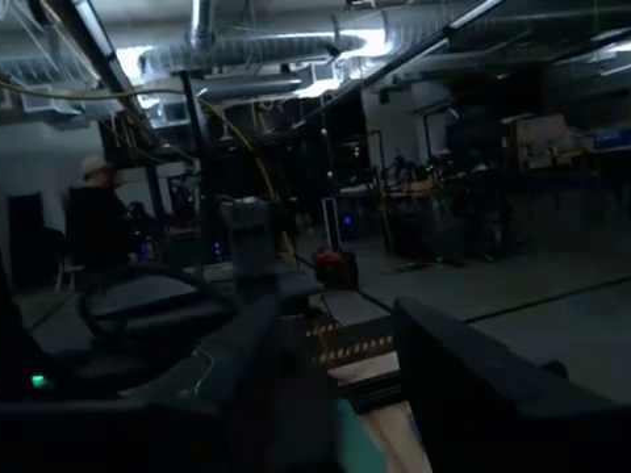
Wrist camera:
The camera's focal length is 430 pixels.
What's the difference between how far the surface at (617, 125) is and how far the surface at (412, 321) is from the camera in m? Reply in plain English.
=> The surface at (617, 125) sits 4.90 m further back.
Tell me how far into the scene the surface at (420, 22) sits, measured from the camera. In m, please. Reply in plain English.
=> Its depth is about 4.55 m.
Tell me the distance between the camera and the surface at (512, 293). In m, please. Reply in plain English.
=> I'd estimate 3.49 m.
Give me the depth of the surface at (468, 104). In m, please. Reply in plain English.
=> The depth is 5.43 m.
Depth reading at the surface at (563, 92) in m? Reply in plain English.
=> 5.18 m.
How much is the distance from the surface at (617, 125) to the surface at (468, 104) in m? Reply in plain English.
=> It comes to 1.64 m.
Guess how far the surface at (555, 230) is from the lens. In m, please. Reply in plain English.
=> 5.00 m.
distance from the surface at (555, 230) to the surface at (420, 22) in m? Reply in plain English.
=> Estimated: 2.78 m.
